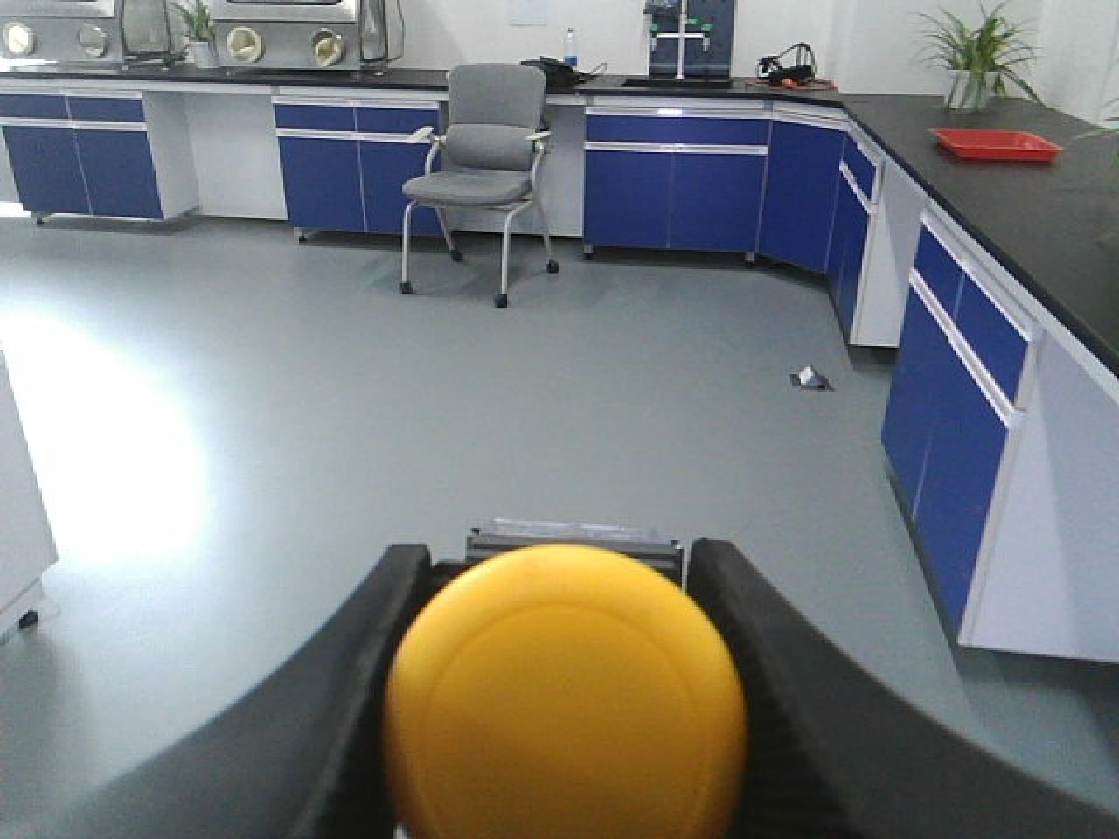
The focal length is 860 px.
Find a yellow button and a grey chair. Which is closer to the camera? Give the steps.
Yellow button: at (563, 701), depth: about 8.6 cm
Grey chair: at (481, 165), depth: about 375.0 cm
Depths: 8.6 < 375.0
Answer: yellow button
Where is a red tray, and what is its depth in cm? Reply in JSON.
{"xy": [993, 144], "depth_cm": 223.5}
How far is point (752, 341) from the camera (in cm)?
308.1
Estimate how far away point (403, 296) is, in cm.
353.1
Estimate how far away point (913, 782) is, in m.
0.07
